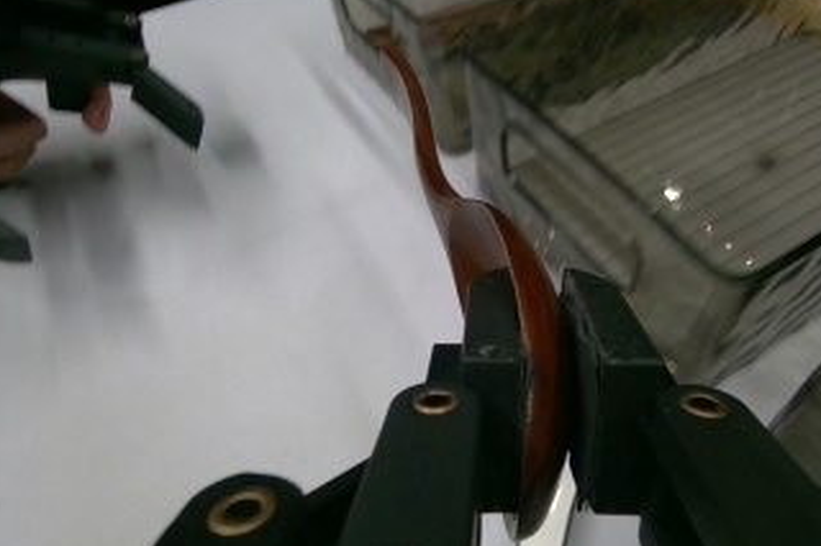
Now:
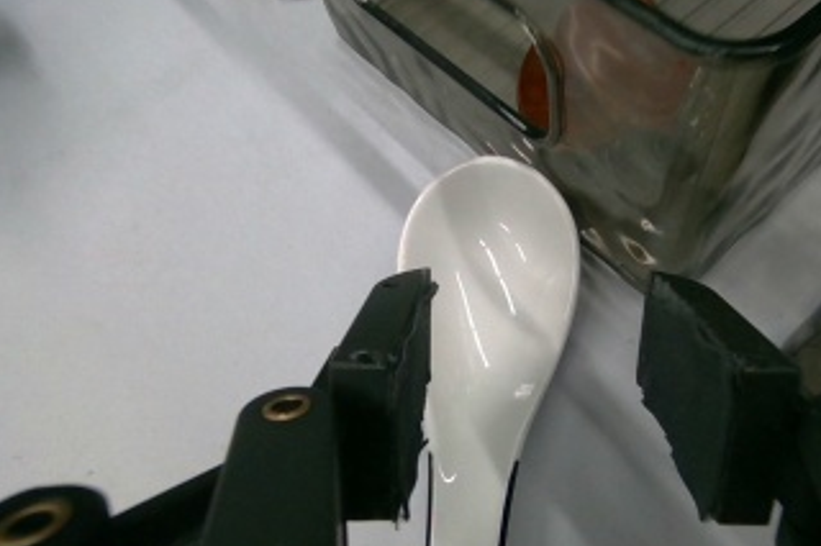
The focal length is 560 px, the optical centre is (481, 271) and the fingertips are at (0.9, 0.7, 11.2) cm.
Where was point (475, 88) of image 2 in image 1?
[584, 252]
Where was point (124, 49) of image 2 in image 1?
[327, 167]
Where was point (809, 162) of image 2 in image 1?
[783, 332]
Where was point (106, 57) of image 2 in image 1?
[315, 170]
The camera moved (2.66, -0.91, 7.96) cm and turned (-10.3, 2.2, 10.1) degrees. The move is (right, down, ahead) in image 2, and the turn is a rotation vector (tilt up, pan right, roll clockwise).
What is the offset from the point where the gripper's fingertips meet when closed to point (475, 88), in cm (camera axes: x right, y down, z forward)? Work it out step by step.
In image 1: (584, 252)
Lens distortion: small
Corrected for the turn = (584, 252) rotated by (10.3, -2.2, -10.1) degrees = (550, 134)
Parallax in x = 550 - 475 = 75 px
Pixels from centre = 550 - 481 = 69 px
Depth = (focal length * move right - pixels from centre * move ahead) / parallax = (560 * 2.66 - 69 * 7.96) / 75 = (1489.6 - 549.24) / 75 = 940.36 / 75 = 12.5 cm
Right of the camera = (x - centre x) * depth / focal length = (475 - 481) * 12.5 / 560 = -0.1 cm
Down from the camera = (y - centre y) * depth / focal length = (88 - 271) * 12.5 / 560 = -4.1 cm
From the fingertips = (right, down, depth) - fingertips = (-0.1, -4.1, 12.5) - (0.9, 0.7, 11.2) = (-1.0, -4.8, 1.3) cm
If I closed now, would that point be between the fingertips? no
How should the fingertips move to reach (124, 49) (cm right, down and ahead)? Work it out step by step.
In image 1: (327, 167)
Lens distortion: small
Corrected for the turn = (327, 167) rotated by (10.3, -2.2, -10.1) degrees = (270, 90)
Parallax in x = 270 - 124 = 146 px
Pixels from centre = 270 - 481 = -211 px
Depth = (focal length * move right - pixels from centre * move ahead) / parallax = (560 * 2.66 - (-211) * 7.96) / 146 = (1489.6 - (-1679.56)) / 146 = 3169.16 / 146 = 21.7 cm
Right of the camera: about -14.0 cm
Down from the camera: about -8.7 cm
From the fingertips = (right, down, depth) - fingertips = (-14.0, -8.7, 21.7) - (0.9, 0.7, 11.2) = (-14.9, -9.4, 10.5) cm
If I closed now, would that point be between the fingertips? no
